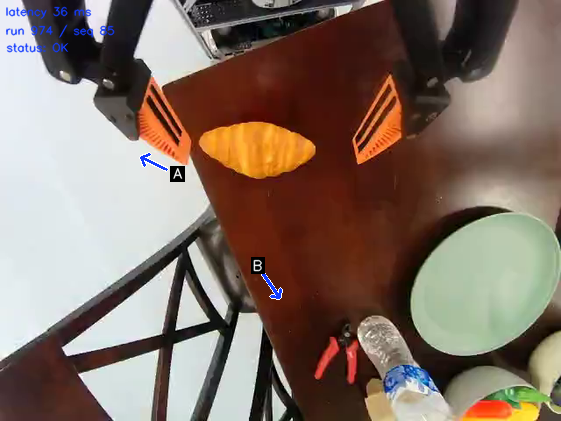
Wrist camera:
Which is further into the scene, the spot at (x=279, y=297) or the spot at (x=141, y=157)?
spot at (x=141, y=157)
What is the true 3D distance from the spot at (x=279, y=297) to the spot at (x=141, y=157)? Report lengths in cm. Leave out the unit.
93.8
